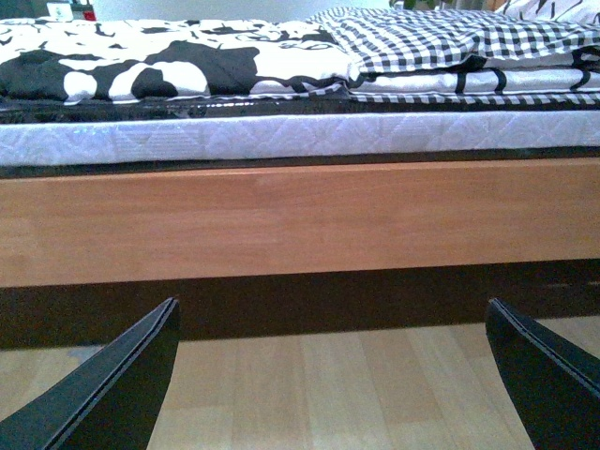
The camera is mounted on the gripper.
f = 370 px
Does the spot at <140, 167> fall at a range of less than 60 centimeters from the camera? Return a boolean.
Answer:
true
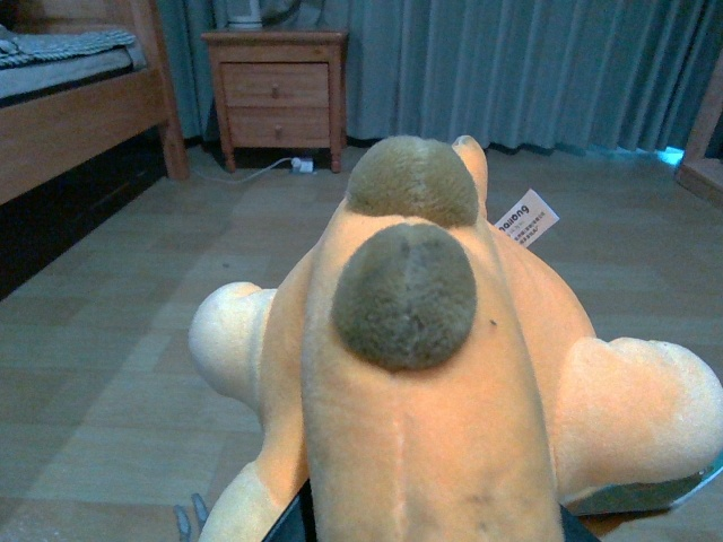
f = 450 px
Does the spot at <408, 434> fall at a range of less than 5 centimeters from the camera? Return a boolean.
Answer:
false
